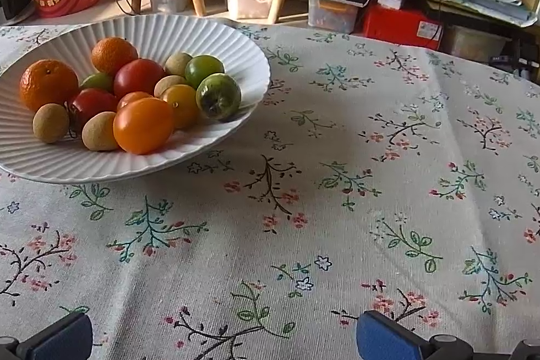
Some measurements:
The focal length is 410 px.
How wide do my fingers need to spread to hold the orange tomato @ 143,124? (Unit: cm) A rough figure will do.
4 centimetres
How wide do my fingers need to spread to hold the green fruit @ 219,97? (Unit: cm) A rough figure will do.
3 centimetres
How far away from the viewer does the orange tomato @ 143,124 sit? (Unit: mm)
223 millimetres
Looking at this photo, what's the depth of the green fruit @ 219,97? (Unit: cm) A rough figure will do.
23 centimetres
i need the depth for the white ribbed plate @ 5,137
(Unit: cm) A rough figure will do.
24 centimetres
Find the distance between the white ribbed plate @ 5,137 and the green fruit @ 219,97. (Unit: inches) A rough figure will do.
6 inches
